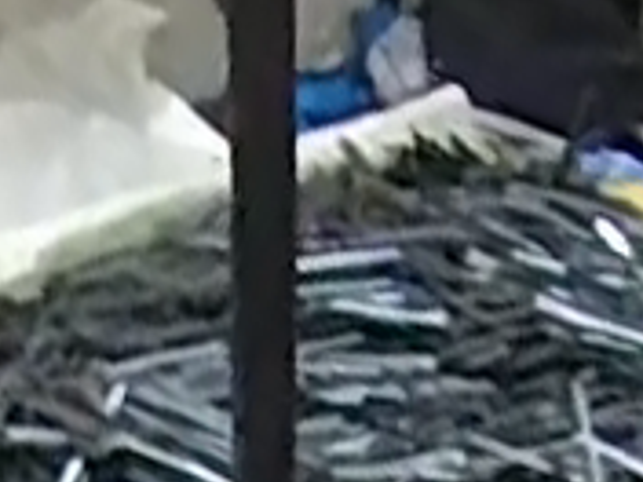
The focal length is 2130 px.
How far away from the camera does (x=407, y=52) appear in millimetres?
1579

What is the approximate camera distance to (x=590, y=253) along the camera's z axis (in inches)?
44.21

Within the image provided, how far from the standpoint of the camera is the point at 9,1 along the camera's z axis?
58.25 inches

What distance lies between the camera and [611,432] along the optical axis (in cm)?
90.5

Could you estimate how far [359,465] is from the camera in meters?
0.905

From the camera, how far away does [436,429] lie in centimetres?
91.7

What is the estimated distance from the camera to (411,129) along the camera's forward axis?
119.1 cm

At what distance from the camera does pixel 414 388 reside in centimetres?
92.1

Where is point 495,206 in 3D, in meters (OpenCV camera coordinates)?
(0.090, -0.018, 1.104)

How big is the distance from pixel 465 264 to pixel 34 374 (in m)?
0.199

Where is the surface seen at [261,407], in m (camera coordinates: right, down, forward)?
(-0.010, 0.027, 0.343)

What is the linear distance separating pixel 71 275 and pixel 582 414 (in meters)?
0.291

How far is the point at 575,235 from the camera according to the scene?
1.118 meters

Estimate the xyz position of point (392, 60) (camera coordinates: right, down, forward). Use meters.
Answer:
(0.053, -0.134, 1.585)

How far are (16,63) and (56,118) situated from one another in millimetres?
173

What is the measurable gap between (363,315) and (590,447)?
0.116 metres
